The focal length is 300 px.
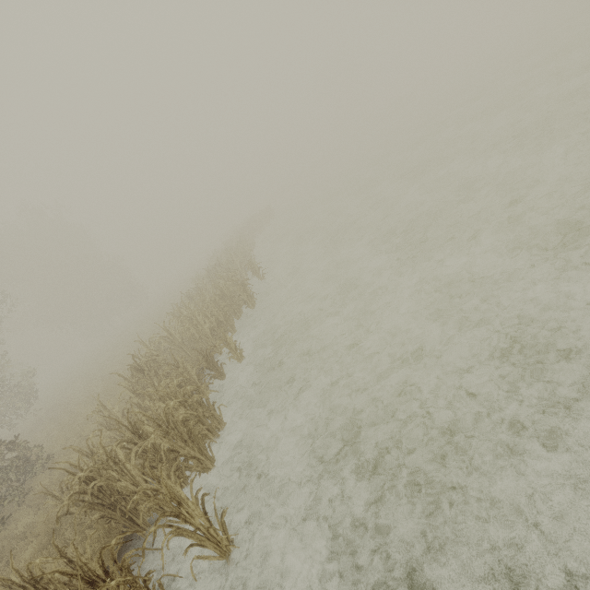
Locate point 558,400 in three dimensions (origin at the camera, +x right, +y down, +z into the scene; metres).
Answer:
(3.24, 1.30, 3.63)

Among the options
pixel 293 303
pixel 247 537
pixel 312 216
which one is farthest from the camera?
pixel 312 216

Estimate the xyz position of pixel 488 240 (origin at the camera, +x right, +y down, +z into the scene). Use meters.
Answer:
(4.67, -1.33, 7.14)

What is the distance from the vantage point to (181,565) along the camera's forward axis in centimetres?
458

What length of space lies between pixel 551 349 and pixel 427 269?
152 inches

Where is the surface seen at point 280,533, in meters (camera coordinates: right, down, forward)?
(-0.20, 3.40, 4.20)

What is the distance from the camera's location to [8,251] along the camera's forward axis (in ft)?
109

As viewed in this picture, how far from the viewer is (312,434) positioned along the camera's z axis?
17.7 ft

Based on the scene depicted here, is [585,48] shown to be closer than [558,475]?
No

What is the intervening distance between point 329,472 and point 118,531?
176 inches

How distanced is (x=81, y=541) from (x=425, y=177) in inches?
678

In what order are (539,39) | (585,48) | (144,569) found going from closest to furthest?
(144,569)
(585,48)
(539,39)

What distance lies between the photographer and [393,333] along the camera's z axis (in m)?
6.55

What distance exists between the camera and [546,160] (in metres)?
8.45

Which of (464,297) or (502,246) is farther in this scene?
(502,246)

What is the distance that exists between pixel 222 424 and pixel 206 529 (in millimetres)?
2982

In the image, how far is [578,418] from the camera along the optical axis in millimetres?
3371

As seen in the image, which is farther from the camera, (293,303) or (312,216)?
(312,216)

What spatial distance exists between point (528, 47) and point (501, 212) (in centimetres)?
3039

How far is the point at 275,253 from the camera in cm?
2064

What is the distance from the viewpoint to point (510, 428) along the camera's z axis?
12.2ft

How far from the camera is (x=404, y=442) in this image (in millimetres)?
4359
